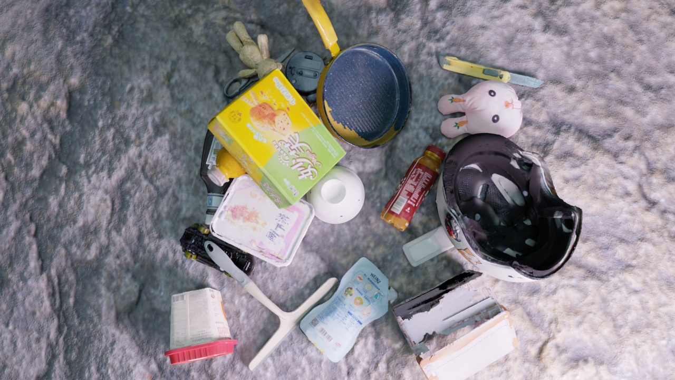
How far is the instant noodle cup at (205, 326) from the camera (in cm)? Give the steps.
Edge pixels: (200, 288), (200, 360)
Physical size ≈ 13.6 cm
Apparent size = 360 - 288 = 72 px
Focal length ≈ 480 px
Distance = focal length × physical size / apparent size = 480 × 13.6 / 72 = 90.7 cm
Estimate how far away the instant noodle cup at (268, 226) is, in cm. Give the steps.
Edge pixels: (222, 200), (302, 239)
Physical size ≈ 17.5 cm
Apparent size = √((302 - 222)² + (239 - 200)²) = 89 px
Distance = focal length × physical size / apparent size = 480 × 17.5 / 89 = 94.4 cm
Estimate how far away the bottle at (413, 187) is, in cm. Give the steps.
Edge pixels: (438, 147), (391, 224)
Physical size ≈ 17.7 cm
Apparent size = √((438 - 391)² + (224 - 147)²) = 90 px
Distance = focal length × physical size / apparent size = 480 × 17.7 / 90 = 94.4 cm
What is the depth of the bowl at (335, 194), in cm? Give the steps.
Edge pixels: (358, 175), (316, 217)
Physical size ≈ 11.5 cm
Apparent size = √((358 - 316)² + (217 - 175)²) = 59 px
Distance = focal length × physical size / apparent size = 480 × 11.5 / 59 = 93.6 cm
